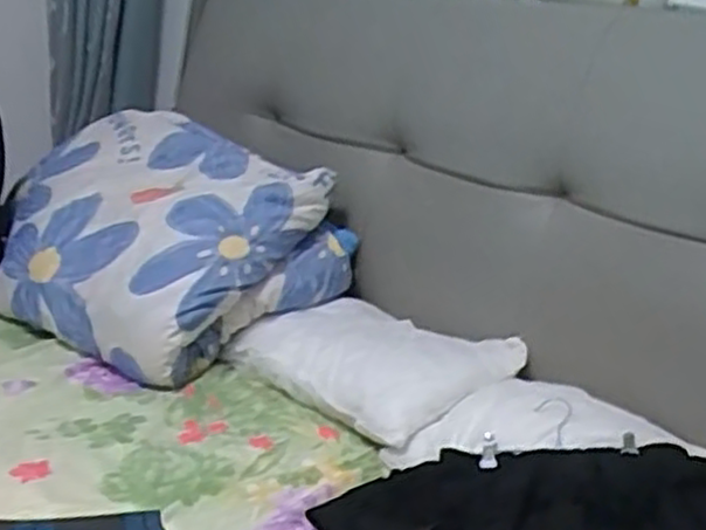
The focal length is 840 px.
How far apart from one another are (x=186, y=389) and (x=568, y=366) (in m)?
0.592

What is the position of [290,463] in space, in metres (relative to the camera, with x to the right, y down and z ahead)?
(-0.085, 0.273, 1.161)

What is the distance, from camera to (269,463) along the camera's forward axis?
3.795 feet

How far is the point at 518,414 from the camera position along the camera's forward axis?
1116 mm

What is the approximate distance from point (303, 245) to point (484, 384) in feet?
1.352

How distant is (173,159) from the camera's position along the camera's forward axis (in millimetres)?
1554

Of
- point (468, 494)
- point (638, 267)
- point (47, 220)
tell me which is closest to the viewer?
point (468, 494)

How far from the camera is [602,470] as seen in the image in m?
0.991

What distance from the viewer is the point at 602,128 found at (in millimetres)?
1256

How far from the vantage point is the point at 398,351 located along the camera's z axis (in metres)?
1.309

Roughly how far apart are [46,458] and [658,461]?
779 millimetres

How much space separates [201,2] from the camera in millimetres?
1856

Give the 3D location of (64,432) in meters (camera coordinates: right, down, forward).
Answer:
(-0.396, 0.231, 1.184)

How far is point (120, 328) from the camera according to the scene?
1.331 m

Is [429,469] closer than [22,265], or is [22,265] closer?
[429,469]

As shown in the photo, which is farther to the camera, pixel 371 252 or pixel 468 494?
pixel 371 252

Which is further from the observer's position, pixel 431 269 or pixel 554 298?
pixel 431 269

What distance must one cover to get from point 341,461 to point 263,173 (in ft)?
1.802

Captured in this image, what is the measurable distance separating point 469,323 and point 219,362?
0.421 m

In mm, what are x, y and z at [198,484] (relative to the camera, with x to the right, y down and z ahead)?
(-198, 282, 1091)

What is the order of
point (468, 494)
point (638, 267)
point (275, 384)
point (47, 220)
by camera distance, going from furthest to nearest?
point (47, 220), point (275, 384), point (638, 267), point (468, 494)

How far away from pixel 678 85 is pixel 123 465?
3.081ft

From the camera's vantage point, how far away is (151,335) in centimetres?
129.0
